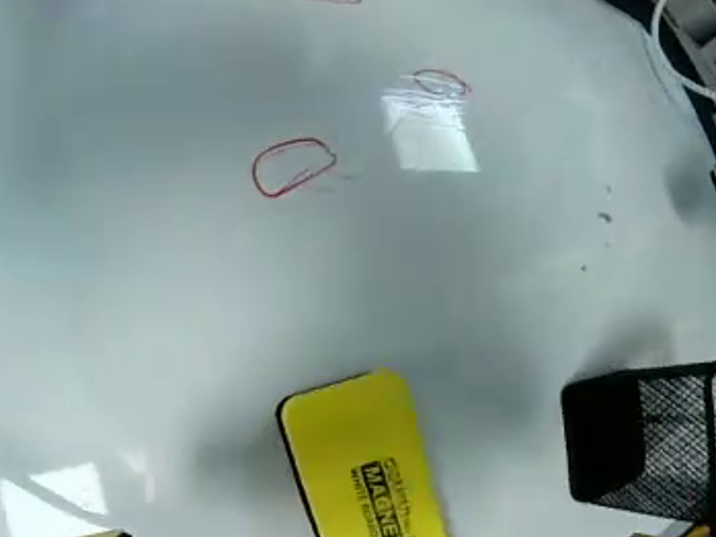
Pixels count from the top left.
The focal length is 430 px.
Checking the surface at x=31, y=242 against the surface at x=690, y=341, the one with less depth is the surface at x=31, y=242.
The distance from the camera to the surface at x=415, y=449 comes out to 15.7 cm.
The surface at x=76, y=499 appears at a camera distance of 13.1 cm.
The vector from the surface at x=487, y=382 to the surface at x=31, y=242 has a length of 23.1 cm.
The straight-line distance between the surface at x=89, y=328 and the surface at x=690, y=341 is 41.2 cm.
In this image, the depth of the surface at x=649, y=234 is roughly 29.4 cm.
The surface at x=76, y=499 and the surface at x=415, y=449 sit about 14.4 cm from each other.
